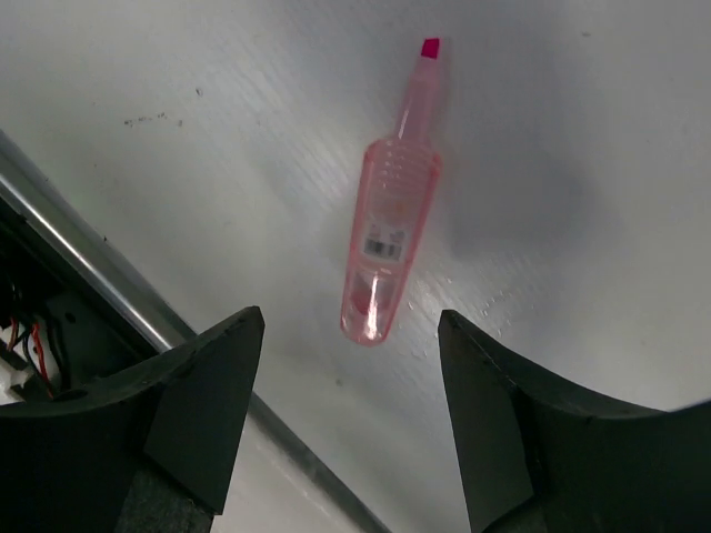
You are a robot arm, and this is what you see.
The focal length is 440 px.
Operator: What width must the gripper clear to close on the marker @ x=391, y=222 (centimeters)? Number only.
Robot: 2.7
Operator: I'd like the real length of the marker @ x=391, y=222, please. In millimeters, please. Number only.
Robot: 115
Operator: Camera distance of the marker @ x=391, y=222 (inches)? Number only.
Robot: 6.1
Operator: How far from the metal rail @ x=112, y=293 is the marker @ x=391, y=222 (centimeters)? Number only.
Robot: 15.0
